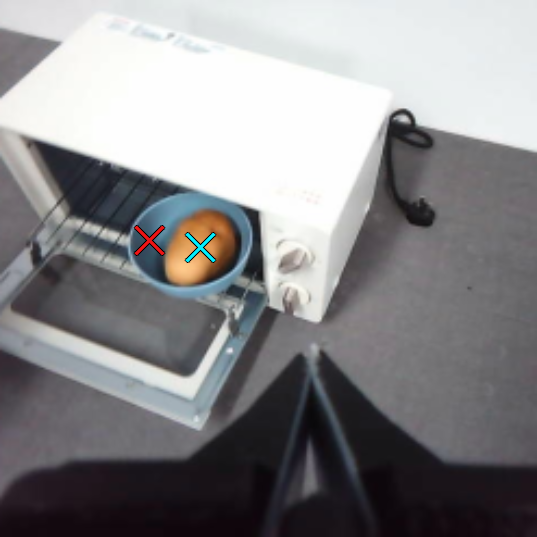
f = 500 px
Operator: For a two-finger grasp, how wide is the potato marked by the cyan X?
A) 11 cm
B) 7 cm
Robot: B)
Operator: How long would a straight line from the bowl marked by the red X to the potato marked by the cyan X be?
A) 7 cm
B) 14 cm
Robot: A)
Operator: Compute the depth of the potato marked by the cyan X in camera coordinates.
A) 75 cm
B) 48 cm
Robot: B)
